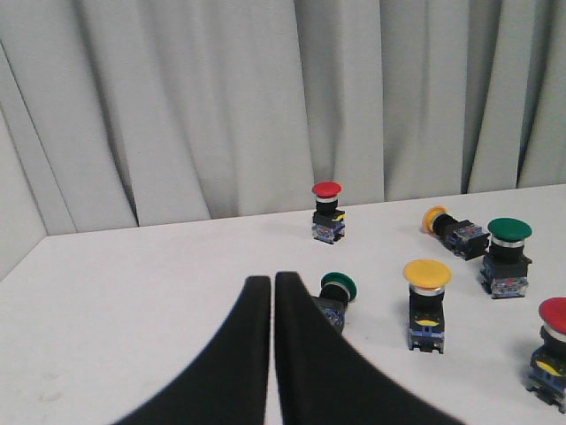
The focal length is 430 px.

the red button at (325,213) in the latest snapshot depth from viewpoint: 0.56 m
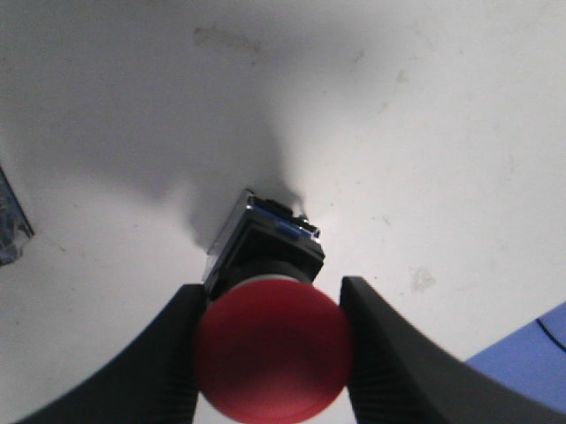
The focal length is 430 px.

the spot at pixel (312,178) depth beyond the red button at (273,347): 0.08 m
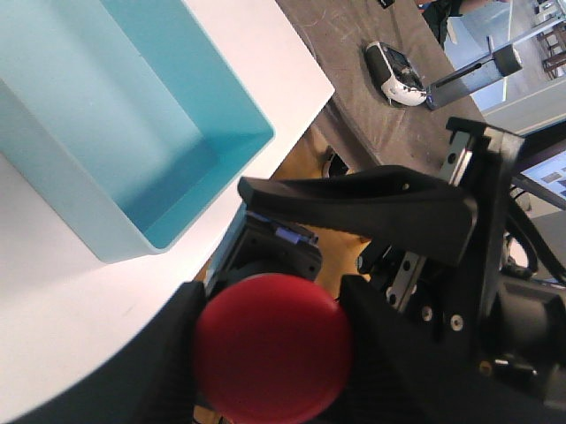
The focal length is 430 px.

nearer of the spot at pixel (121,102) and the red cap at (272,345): the red cap at (272,345)
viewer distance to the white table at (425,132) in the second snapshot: 0.18 m
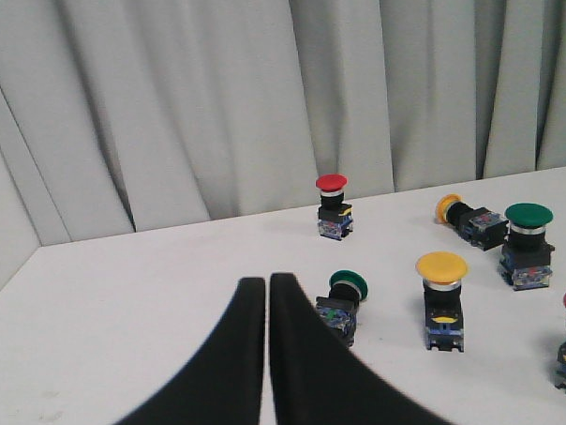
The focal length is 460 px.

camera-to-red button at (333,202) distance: 0.56 m
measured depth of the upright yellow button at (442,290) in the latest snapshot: 0.36 m
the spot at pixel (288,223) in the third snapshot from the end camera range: 0.15 m
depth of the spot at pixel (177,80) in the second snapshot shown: 0.16 m
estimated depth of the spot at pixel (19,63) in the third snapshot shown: 0.45 m
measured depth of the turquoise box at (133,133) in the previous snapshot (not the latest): 0.52 m
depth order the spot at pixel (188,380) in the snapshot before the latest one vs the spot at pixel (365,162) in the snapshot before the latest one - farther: the spot at pixel (365,162) in the snapshot before the latest one
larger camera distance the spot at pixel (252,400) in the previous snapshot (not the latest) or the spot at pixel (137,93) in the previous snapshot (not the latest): the spot at pixel (137,93) in the previous snapshot (not the latest)
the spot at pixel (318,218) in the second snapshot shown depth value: 0.18 m
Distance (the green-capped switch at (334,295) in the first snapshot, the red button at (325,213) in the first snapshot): 0.16 m
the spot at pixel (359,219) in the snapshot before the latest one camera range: 0.15 m
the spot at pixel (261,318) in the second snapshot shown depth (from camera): 0.10 m
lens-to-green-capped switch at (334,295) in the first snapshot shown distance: 0.42 m
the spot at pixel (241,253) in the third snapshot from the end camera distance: 0.14 m
